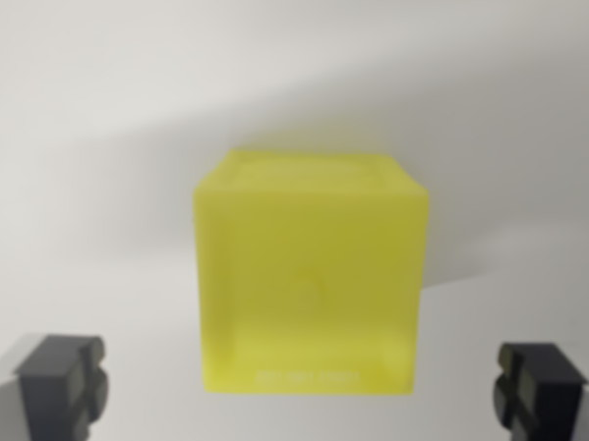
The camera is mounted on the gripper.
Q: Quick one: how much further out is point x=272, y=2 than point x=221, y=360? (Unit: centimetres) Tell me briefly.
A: Relative to point x=221, y=360, point x=272, y=2 is further back by 2.3 centimeters.
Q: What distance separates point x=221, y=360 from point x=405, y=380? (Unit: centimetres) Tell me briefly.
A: The Euclidean distance from point x=221, y=360 to point x=405, y=380 measures 4.8 centimeters.
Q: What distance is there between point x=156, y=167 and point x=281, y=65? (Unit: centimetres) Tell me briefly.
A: The vector from point x=156, y=167 to point x=281, y=65 has a length of 5.3 centimeters.
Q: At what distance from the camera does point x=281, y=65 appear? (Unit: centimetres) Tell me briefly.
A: In this image, the depth of point x=281, y=65 is roughly 15.5 centimeters.
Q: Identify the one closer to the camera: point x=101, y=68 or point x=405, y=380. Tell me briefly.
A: Checking point x=101, y=68 against point x=405, y=380, the one with less depth is point x=405, y=380.
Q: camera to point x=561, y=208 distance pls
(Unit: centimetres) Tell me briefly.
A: Along the camera's viewing axis, point x=561, y=208 is 16.6 centimeters out.
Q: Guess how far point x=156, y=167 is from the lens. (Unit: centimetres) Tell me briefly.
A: Looking through the camera, point x=156, y=167 is about 16.6 centimeters away.
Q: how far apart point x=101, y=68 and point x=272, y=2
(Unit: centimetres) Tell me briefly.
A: Measured in 3D, the distance from point x=101, y=68 to point x=272, y=2 is 5.7 centimeters.
